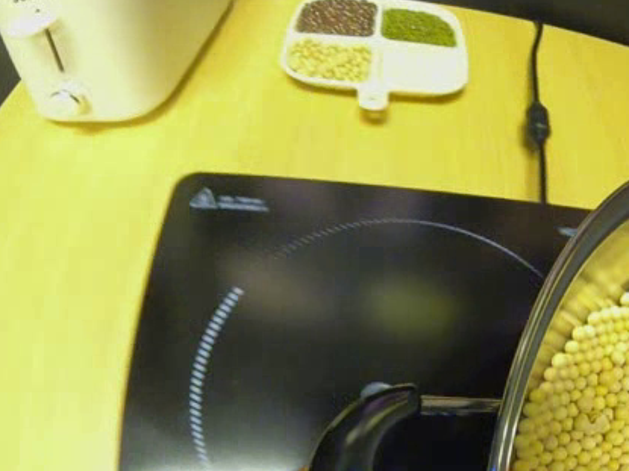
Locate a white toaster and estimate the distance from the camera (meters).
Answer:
(112, 3), 0.243 meters

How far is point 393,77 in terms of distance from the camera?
1.172 ft

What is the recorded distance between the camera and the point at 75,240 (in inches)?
11.61

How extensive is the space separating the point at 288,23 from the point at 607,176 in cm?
31.9

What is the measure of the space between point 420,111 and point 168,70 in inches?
7.64

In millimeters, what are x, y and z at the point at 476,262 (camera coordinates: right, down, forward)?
(83, 15, 238)

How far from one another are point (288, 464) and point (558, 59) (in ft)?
1.480

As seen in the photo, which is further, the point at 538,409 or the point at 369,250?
the point at 369,250

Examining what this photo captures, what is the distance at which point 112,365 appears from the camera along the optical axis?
24.8 centimetres

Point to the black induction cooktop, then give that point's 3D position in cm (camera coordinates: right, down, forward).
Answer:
(317, 288), at (0.1, 2.9, 23.3)

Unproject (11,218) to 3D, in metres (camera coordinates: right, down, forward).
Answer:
(-0.225, -0.019, 0.306)

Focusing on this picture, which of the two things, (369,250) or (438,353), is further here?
(369,250)

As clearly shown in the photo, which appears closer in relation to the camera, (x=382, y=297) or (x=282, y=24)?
(x=382, y=297)

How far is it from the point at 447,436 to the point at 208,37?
0.412m

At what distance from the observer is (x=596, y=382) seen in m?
0.153

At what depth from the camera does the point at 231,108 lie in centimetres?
35.4

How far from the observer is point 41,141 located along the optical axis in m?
0.344

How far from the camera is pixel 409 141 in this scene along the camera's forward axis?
336 mm

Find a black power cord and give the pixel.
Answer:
(540, 114)

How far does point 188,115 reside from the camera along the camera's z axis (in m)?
0.351
